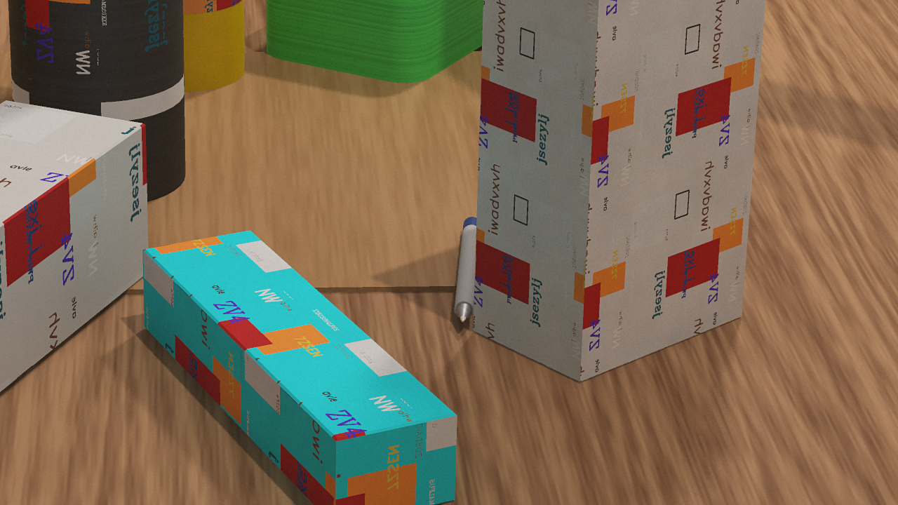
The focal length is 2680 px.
Camera-to-pen near (466, 271) range? Answer in a sentence. -> The picture puts the pen near (466, 271) at a depth of 1.102 m.
Of the point at (163, 177) and the box near (299, 374), which is a longer way from the camera? Answer in a sentence. -> Of the point at (163, 177) and the box near (299, 374), the one farther from the camera is the point at (163, 177).
Estimate the distance from the camera to the point at (188, 163). Answer in a sentence. -> Looking through the camera, the point at (188, 163) is about 1.226 m away.
